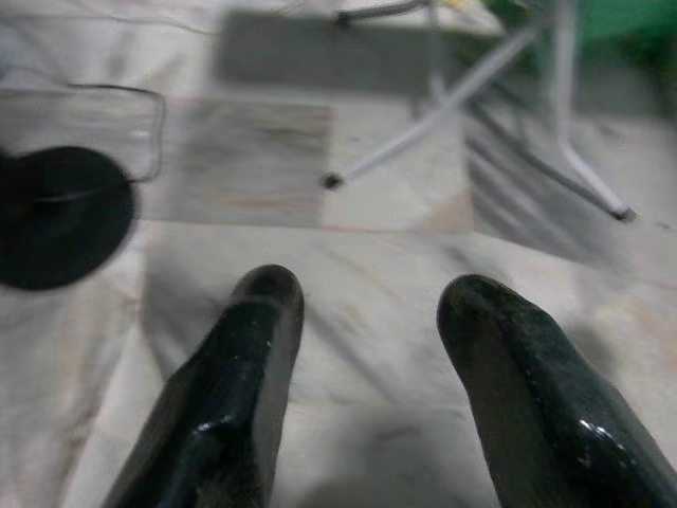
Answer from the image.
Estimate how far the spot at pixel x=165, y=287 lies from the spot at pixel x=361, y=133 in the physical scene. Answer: 0.490 m
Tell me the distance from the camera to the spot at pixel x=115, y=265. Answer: 0.776 m
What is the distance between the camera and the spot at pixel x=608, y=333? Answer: 0.778 m
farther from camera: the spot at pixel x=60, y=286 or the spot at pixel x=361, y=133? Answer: the spot at pixel x=361, y=133
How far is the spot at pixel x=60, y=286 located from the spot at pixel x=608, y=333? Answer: 0.986 m
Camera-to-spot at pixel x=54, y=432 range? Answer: 0.643 m
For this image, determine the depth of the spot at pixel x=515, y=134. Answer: 0.929 m
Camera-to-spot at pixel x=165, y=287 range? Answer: 0.762 m
